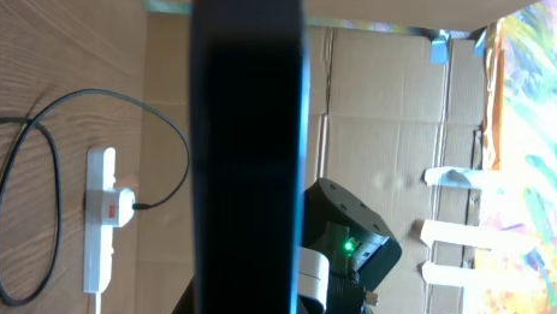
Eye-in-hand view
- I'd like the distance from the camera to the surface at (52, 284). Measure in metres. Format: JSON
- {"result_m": 0.426}
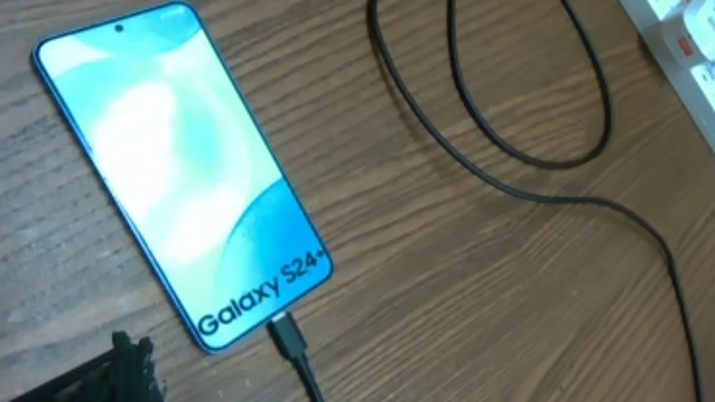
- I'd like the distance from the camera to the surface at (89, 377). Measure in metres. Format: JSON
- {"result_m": 0.087}
